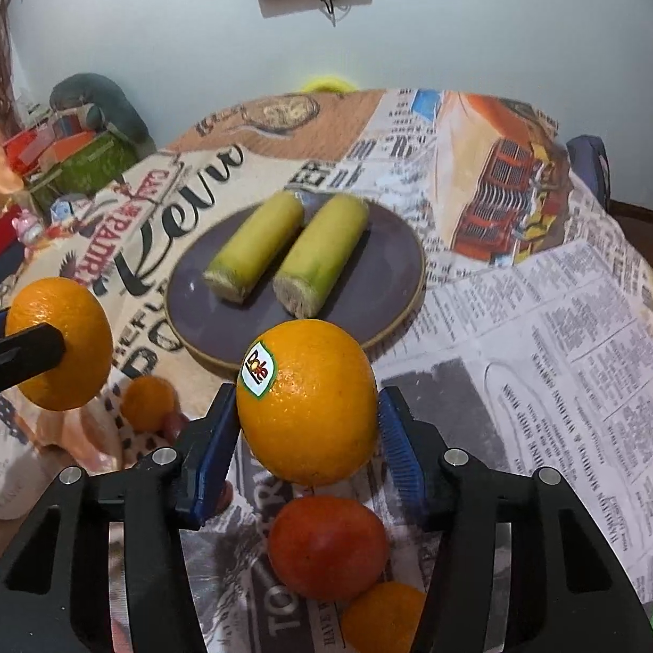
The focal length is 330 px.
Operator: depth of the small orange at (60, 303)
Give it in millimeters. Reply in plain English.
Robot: It's 120 mm away.
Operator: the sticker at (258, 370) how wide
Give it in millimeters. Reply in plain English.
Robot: My estimate is 13 mm.
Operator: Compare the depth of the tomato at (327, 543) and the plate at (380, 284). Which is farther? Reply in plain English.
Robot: The plate, by depth.
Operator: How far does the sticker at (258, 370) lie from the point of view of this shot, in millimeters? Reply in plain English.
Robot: It's 100 mm away.
